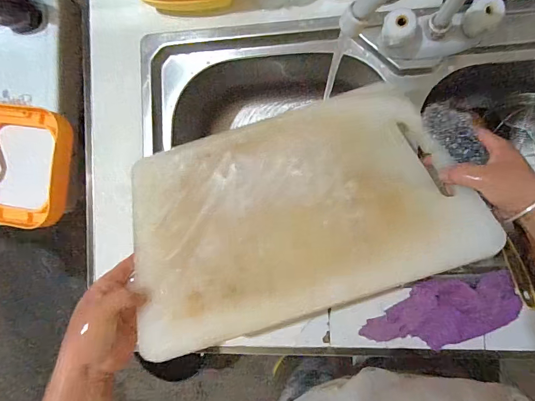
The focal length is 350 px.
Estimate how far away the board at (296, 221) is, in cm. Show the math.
Edge pixels: (136, 343), (503, 228)
True size ≈ 46.5 cm
Apparent size = √((503 − 136)² + (343 − 228)²) = 385 px
Distance = focal length × true size / apparent size = 350 × 46.5 / 385 = 42.3 cm
